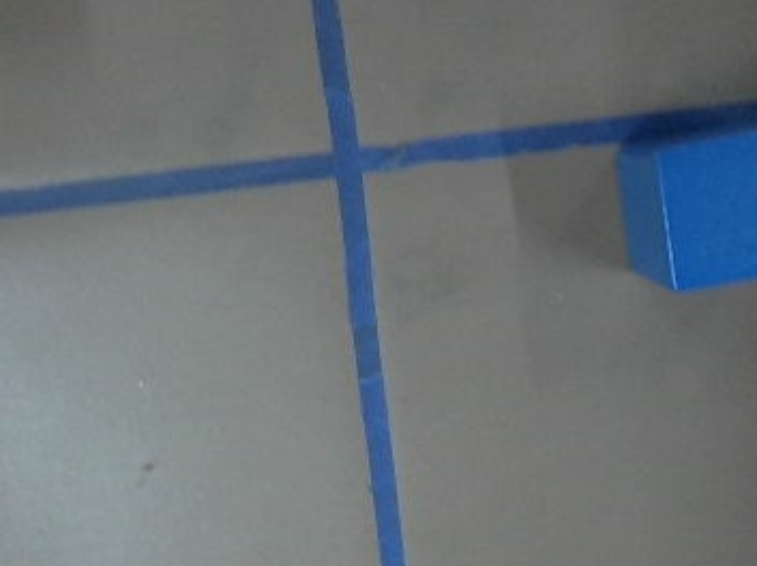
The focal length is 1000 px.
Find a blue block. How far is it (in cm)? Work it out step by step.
Position in the image: (715, 213)
Endpoints: (707, 136), (723, 281)
Size in the image = sqrt((723 - 707)^2 + (281 - 136)^2) = 146 px
Physical size ≈ 4.9 cm
Distance = focal length * physical size / size in the image = 1000 * 4.9 / 146 = 33.6 cm
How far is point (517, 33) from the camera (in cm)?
36.7
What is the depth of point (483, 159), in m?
0.378
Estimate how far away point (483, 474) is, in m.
0.408
